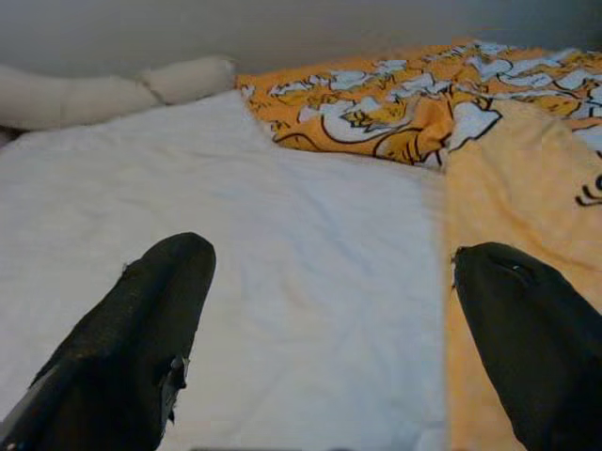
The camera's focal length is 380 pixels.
the white sheet seen at (310, 244) depth (centimeters): 49
relative depth the spot at (348, 154) wrt the spot at (465, 185) (centimeters): 21
the spot at (525, 62) depth estimate (centimeters): 99
farther from camera (the spot at (473, 253) vs the spot at (390, 318)): spot at (390, 318)
more distant of the spot at (545, 287) / the spot at (429, 361): spot at (429, 361)
d(the spot at (525, 62), the white sheet seen at (310, 244)) (centimeters): 87
Distance (the spot at (465, 185), the spot at (390, 318)) (centimeters): 21
